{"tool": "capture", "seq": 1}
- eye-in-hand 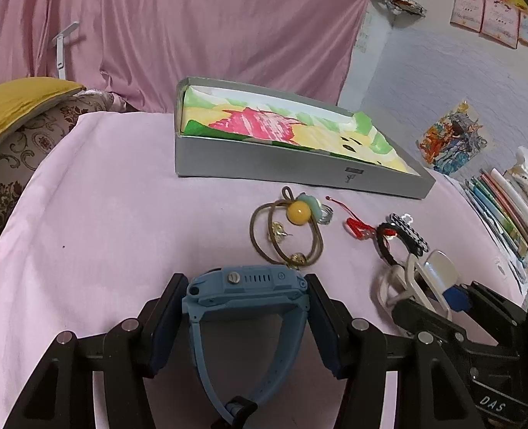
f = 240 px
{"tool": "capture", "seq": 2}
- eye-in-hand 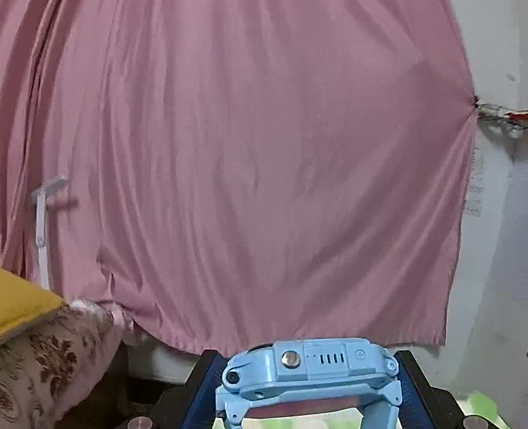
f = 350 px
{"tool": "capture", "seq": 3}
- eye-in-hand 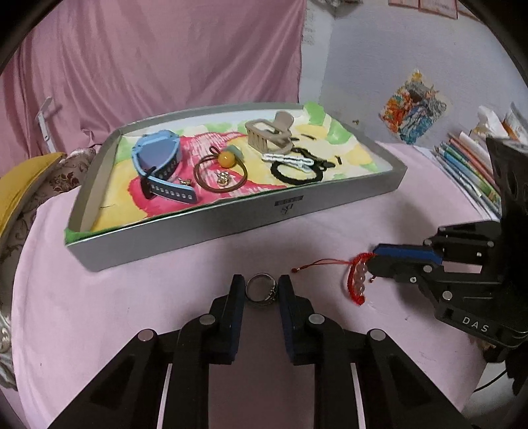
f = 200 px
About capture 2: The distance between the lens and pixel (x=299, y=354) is 8.6 centimeters.
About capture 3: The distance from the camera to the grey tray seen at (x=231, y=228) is 14.3 centimeters.
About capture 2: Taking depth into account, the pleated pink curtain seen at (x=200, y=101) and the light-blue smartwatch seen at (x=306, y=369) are 109.8 centimeters apart.
